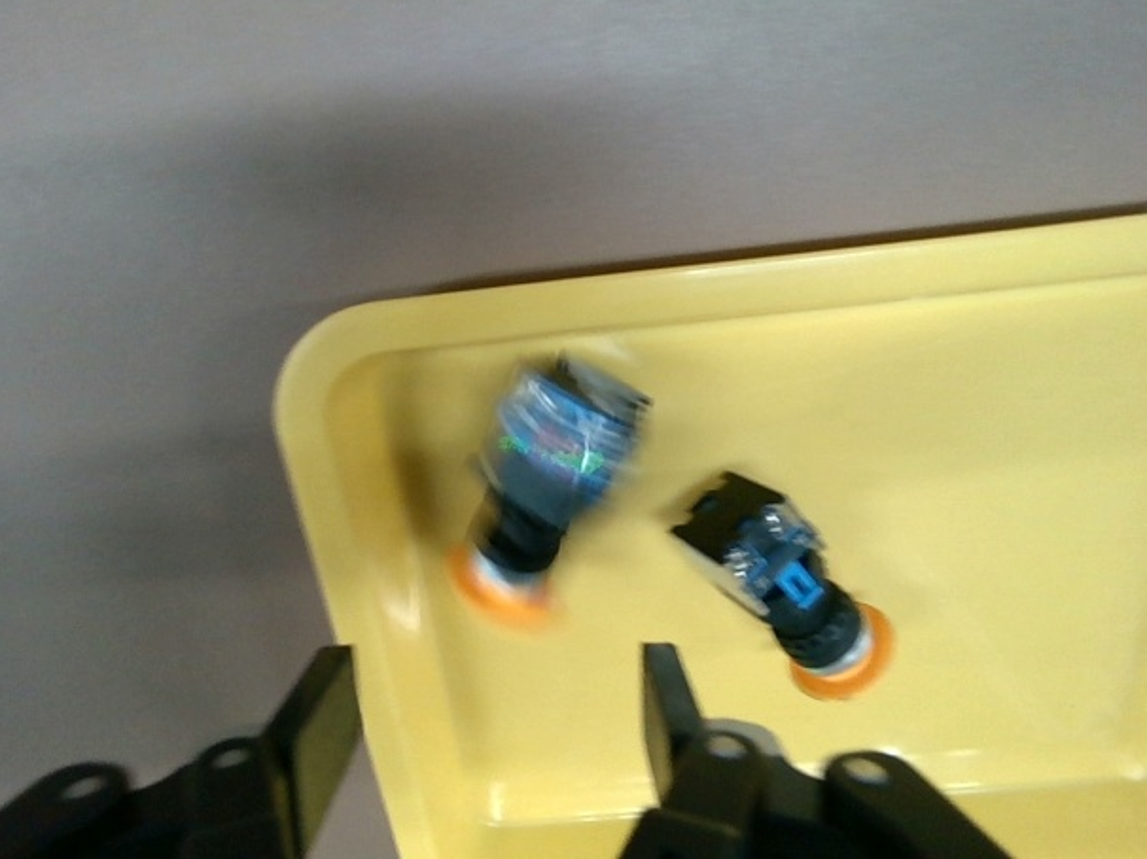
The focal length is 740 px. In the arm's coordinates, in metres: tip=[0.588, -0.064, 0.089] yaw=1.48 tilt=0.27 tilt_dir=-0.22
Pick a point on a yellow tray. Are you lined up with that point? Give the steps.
Yellow tray: pixel (939, 394)
Where the gripper would land: (515, 523)
Error right in the picture: about 0.138 m
Error up in the picture: about 0.031 m
Picture right, in the arm's axes = (cos(yaw), sin(yaw)) = (cos(1.48), sin(1.48)) = (0.091, 0.996)
Picture up, in the arm's axes = (-sin(yaw), cos(yaw)) = (-0.996, 0.091)
Move = error right * picture right + error up * picture up = 0.138 * (0.091, 0.996) + 0.031 * (-0.996, 0.091) = (-0.018, 0.140) m
New position = tip + move = (0.588, -0.064) + (-0.018, 0.140) = (0.570, 0.076) m
Distance to move = sqrt((-0.018)^2 + 0.140^2) = 0.141 m
Lined up (within 0.02 m)? 0.141 >= 0.02, so no
